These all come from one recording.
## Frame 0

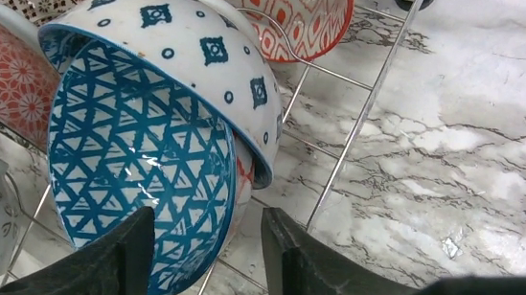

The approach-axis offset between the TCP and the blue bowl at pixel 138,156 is 6 cm.
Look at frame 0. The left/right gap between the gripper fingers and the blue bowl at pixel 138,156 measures 4 cm to the left.
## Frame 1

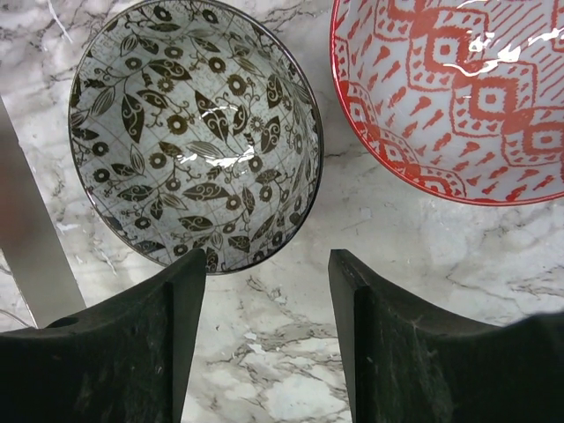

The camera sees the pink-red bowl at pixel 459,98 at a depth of 16 cm.
